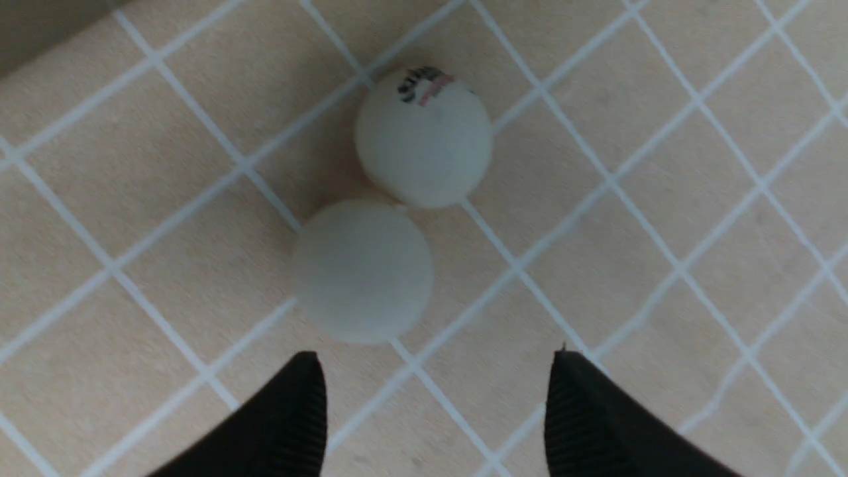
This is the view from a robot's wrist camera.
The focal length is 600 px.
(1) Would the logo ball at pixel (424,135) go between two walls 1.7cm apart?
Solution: Nope
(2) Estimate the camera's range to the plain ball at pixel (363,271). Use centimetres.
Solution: 15.2cm
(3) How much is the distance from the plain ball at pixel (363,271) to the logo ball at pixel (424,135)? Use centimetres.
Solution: 4.0cm
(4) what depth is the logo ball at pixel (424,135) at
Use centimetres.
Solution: 15.9cm
